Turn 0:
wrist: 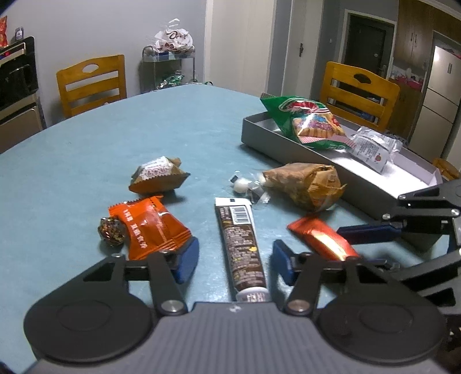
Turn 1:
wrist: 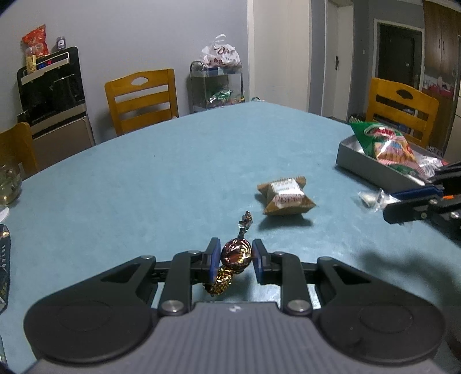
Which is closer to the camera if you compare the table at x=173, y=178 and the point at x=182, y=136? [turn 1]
Between the table at x=173, y=178 and the point at x=182, y=136, the one that comes first in depth is the table at x=173, y=178.

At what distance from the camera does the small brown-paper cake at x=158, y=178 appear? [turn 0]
The range from the camera to the small brown-paper cake at x=158, y=178 is 0.191 metres.

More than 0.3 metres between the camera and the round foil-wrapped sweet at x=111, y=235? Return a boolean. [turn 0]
false

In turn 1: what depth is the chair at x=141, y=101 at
The depth of the chair at x=141, y=101 is 1.079 metres.

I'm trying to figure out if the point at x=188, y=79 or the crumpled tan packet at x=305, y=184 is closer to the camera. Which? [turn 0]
The nearer to the camera, of the point at x=188, y=79 and the crumpled tan packet at x=305, y=184, is the crumpled tan packet at x=305, y=184.

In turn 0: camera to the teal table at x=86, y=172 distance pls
The distance from the camera to the teal table at x=86, y=172 is 0.238 metres.

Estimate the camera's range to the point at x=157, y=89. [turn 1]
From the lens, the point at x=157, y=89 is about 1.223 metres away.

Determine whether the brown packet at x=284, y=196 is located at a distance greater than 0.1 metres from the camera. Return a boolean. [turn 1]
true

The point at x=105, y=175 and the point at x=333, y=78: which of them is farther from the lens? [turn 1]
Of the point at x=105, y=175 and the point at x=333, y=78, the one with the larger depth is the point at x=333, y=78.

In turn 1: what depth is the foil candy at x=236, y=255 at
The estimated depth of the foil candy at x=236, y=255 from the camera is 0.138 metres.

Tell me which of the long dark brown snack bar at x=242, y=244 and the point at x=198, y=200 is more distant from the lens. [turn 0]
Of the long dark brown snack bar at x=242, y=244 and the point at x=198, y=200, the more remote from the camera is the point at x=198, y=200.

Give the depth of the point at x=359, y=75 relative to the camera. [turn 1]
The distance from the camera to the point at x=359, y=75 comes out to 2.726 metres.

